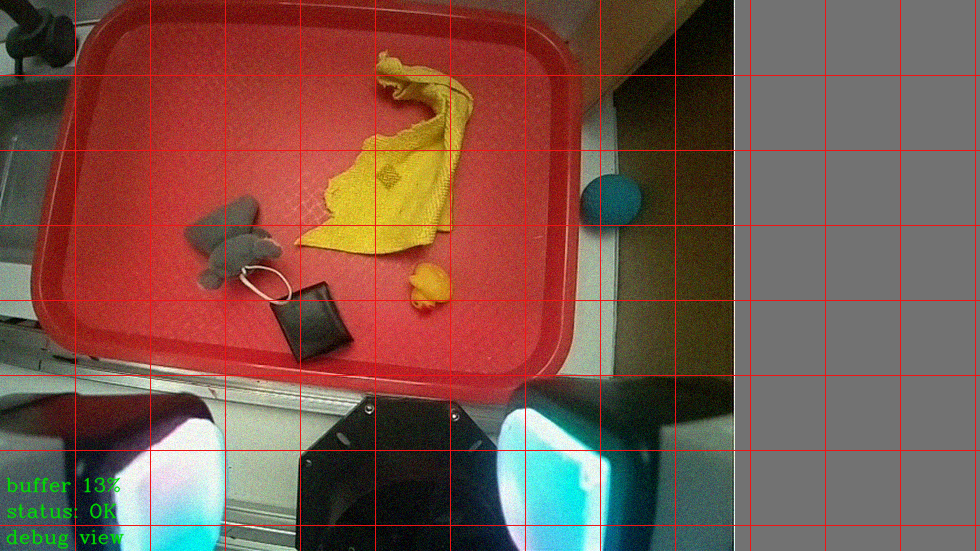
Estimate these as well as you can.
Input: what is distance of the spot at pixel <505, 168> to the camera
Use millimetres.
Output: 290
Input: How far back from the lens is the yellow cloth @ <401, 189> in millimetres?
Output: 288
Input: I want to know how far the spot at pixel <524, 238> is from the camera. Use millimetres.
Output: 285
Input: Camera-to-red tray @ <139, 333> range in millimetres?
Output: 287
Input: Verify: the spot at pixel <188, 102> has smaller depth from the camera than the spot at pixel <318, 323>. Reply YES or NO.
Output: NO.
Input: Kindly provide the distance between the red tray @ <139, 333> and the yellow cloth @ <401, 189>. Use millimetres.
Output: 230
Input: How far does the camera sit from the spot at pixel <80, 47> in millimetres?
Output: 315
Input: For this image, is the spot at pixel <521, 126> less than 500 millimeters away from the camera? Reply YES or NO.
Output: YES.
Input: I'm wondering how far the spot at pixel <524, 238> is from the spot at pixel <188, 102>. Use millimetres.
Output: 288
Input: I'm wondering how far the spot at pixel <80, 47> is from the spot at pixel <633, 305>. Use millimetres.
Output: 511
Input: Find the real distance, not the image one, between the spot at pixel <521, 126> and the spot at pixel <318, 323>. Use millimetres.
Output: 220
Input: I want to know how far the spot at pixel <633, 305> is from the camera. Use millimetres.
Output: 266
